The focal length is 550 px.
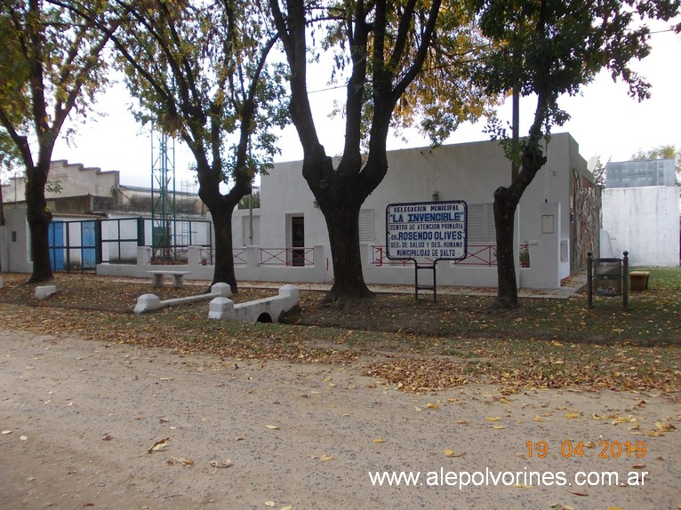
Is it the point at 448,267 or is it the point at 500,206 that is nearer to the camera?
the point at 500,206

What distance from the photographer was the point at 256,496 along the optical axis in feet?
12.3

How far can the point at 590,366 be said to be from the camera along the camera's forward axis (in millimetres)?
7301

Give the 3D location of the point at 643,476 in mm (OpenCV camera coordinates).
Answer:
(2146, 1573, 3889)

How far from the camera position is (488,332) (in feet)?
34.4

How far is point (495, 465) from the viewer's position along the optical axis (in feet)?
13.6

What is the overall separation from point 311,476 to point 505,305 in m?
8.89

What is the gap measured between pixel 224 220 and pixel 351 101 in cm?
556

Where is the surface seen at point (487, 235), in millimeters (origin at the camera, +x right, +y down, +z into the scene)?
(5227, -679, 19484)

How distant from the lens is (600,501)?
11.7 feet

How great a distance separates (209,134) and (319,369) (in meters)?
9.46

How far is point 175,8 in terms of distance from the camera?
14609 mm

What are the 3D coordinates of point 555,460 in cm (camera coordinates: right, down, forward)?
(164, 157, 420)

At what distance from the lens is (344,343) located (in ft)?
31.4

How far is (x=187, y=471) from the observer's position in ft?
13.7

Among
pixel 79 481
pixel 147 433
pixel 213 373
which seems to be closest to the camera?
pixel 79 481

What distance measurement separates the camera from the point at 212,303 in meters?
11.9

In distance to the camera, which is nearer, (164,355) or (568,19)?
(164,355)

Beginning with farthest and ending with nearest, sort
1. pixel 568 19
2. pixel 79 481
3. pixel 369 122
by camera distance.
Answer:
pixel 369 122, pixel 568 19, pixel 79 481

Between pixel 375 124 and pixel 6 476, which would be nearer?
pixel 6 476

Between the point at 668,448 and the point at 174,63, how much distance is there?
14.3m

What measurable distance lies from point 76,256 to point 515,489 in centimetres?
2662

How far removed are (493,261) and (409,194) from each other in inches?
165
